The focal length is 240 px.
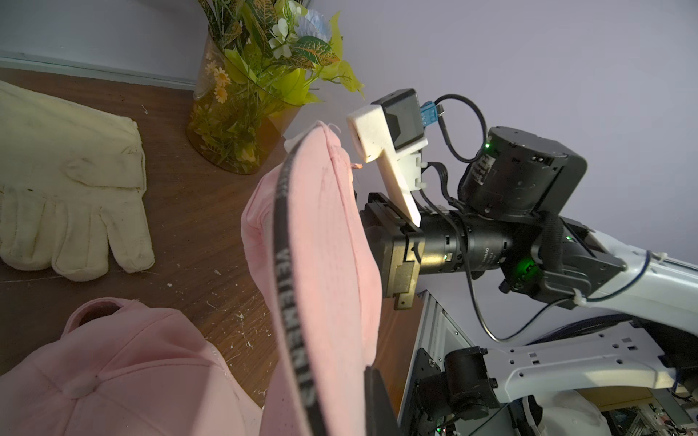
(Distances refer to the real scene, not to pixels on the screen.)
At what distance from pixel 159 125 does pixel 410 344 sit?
0.610 metres

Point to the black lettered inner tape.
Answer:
(287, 264)

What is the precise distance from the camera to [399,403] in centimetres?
42.6

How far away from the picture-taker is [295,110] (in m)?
0.432

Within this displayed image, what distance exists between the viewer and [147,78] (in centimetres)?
44.0

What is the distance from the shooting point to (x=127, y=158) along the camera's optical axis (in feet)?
1.082

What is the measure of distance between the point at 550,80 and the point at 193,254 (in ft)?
2.153

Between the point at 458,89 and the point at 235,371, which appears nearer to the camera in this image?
the point at 235,371

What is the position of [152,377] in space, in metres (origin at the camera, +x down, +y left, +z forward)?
(0.090, 0.135, 0.167)

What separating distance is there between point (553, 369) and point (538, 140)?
319 millimetres

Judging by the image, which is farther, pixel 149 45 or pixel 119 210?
pixel 149 45

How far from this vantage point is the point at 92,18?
0.346 meters

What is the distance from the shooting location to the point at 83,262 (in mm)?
245

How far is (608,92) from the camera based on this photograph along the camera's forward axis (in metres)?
0.426

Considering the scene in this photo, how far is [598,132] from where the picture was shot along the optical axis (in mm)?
447

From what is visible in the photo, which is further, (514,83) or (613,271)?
(514,83)

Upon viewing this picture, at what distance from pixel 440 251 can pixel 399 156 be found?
0.078 meters

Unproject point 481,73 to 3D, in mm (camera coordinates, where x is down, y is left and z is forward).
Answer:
(-301, -260, 482)
